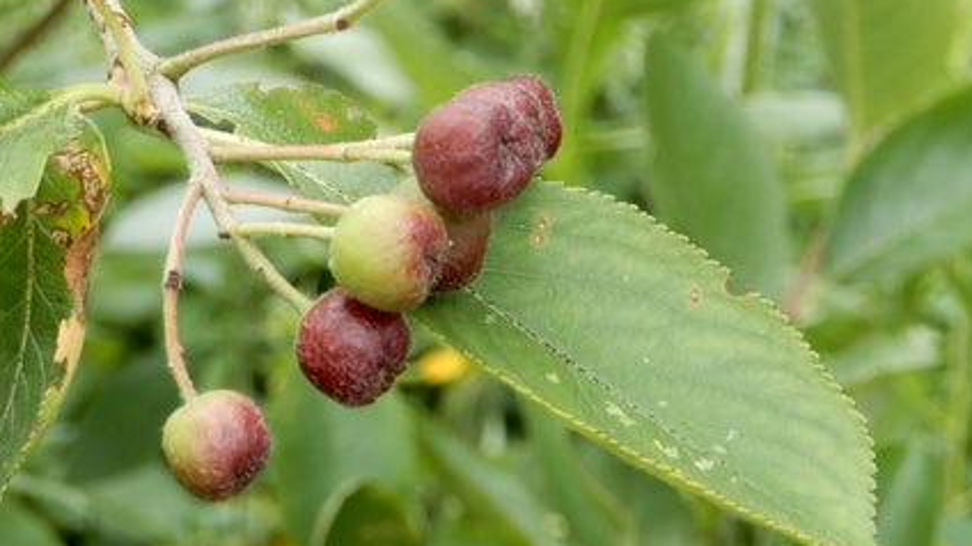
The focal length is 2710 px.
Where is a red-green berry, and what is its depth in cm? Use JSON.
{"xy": [216, 443], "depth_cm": 22.9}
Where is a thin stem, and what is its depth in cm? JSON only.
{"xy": [292, 28], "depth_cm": 23.3}
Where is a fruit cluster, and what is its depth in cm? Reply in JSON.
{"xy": [386, 274], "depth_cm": 21.8}
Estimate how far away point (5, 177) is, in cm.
22.2
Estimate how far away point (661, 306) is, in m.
0.228
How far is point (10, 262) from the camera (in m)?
0.238
